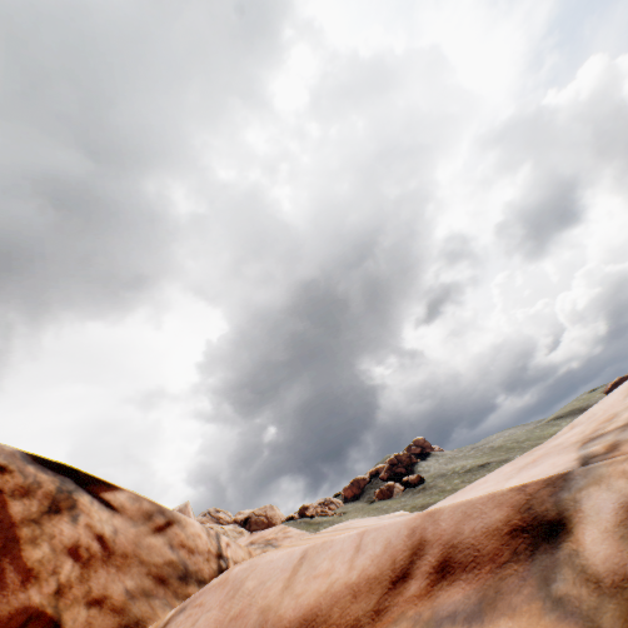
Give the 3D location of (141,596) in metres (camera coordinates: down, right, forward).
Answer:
(4.46, -2.70, 5.98)

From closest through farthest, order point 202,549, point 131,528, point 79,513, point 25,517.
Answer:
point 25,517
point 79,513
point 131,528
point 202,549

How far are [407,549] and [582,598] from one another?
4.66 feet

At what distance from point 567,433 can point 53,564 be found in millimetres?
7264

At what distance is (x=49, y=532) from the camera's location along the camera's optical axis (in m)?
5.81

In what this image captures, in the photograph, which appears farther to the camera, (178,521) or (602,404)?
(178,521)

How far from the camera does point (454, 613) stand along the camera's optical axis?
87.6 inches

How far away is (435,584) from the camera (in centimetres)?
252

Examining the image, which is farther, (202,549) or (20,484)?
(202,549)

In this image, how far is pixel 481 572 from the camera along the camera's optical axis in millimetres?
2383

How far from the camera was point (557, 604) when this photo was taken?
189 centimetres

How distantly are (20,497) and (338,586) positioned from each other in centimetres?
541

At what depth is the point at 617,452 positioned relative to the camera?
10.1 ft

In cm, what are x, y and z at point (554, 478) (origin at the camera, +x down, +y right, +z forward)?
(118, 171, 273)

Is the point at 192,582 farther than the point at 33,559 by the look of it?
Yes

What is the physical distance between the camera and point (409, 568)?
283 cm

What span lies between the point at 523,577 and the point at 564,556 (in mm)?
259

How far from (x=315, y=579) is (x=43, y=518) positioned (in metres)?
4.86

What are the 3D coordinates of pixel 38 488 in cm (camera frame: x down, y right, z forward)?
(282, -441, 625)

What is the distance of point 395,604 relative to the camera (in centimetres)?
259

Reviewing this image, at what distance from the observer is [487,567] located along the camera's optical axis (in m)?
2.39

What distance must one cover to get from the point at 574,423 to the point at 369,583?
3.79m

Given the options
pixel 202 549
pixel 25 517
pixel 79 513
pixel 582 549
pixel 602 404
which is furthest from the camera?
pixel 202 549
